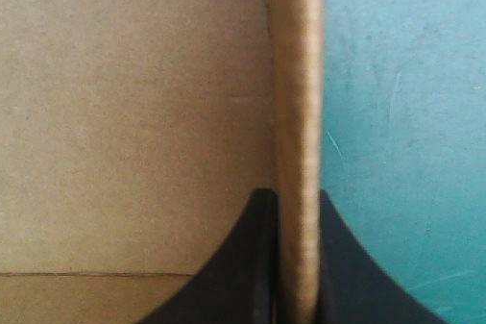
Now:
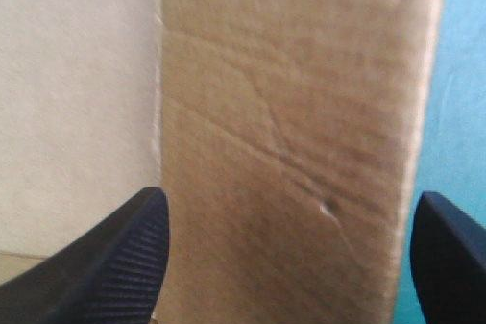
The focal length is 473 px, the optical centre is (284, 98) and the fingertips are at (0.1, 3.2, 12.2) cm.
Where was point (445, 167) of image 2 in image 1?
[398, 164]
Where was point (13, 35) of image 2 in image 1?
out of view
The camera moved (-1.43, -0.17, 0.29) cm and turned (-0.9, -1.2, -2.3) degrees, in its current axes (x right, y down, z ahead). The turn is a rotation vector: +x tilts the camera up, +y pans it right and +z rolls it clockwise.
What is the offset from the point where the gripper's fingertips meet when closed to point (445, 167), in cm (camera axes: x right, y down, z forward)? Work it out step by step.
Same point in image 1: (398, 164)
Lens distortion: small
With the camera's turn undone = (398, 164) rotated by (0.9, 1.2, 2.3) degrees = (406, 161)
Disparity in x = 406 - 445 = -39 px
Pixels from centre = 406 - 284 = 122 px
Depth = (focal length × move right - pixels from centre × move ahead) / disparity = (473 × (-1.43) - 122 × 0.29) / (-39) = (-676.39 - 35.38) / (-39) = -711.77 / (-39) = 18.3 cm
Right of the camera = (x - centre x) × depth / focal length = (445 - 284) × 18.3 / 473 = 6.2 cm
Down from the camera = (y - centre y) × depth / focal length = (167 - 98) × 18.3 / 473 = 2.7 cm
Offset = (right, down, depth) - fingertips = (6.2, 2.7, 18.3) - (0.1, 3.2, 12.2) = (6.1, -0.5, 6.1) cm
Between the fingers? no
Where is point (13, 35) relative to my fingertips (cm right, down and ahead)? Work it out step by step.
Same point in image 1: out of view, so can't triangulate
Depth by eye ≈ 18.0 cm
Right of the camera = (x - centre x) × depth / focal length = (13 - 284) × 18.0 / 473 = -10.3 cm
Down from the camera = (y - centre y) × depth / focal length = (35 - 98) × 18.0 / 473 = -2.4 cm
Offset = (right, down, depth) - fingertips = (-10.3, -2.4, 18.0) - (0.1, 3.2, 12.2) = (-10.4, -5.6, 5.8) cm
Between the fingers? no
